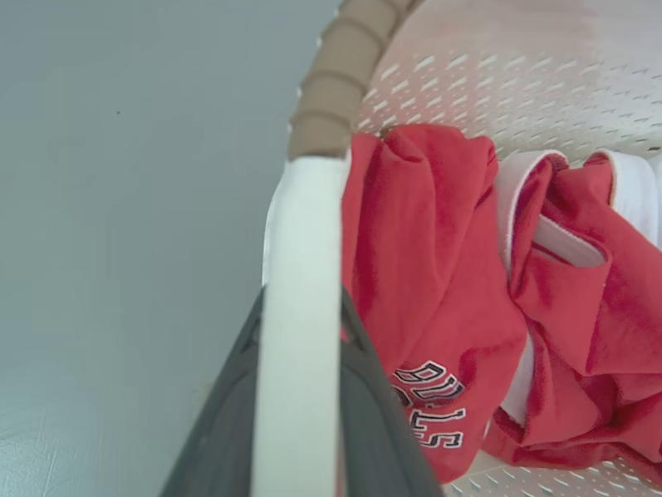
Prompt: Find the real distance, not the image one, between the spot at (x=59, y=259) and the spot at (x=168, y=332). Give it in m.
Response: Roughly 0.059 metres in a straight line.

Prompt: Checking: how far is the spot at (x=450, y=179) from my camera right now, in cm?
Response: Estimated at 16.1 centimetres.

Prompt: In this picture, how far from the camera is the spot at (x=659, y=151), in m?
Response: 0.206 metres, roughly.

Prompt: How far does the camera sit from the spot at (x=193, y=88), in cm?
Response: About 20.0 centimetres.

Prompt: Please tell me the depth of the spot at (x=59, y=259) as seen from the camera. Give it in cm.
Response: Approximately 17.3 centimetres.

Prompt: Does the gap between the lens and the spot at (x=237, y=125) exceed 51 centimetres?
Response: No

